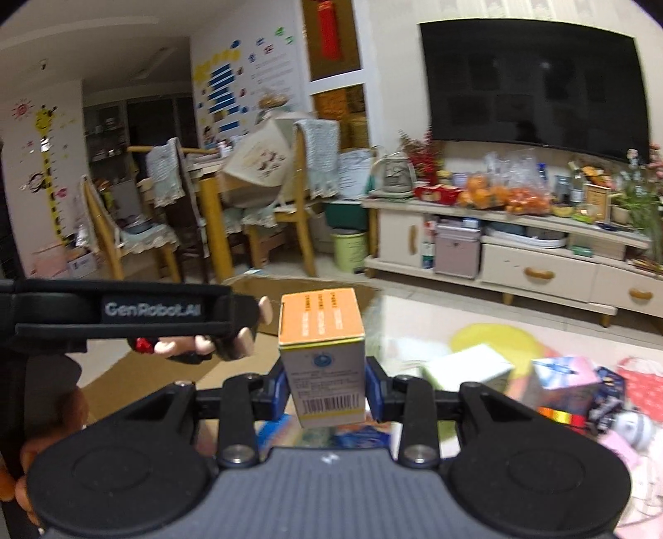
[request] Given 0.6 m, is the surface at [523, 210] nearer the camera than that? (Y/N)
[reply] N.
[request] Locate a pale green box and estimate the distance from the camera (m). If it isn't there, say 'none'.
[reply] [468, 367], 0.26 m
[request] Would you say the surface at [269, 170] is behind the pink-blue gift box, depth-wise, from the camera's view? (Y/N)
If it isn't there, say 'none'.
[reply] Y.
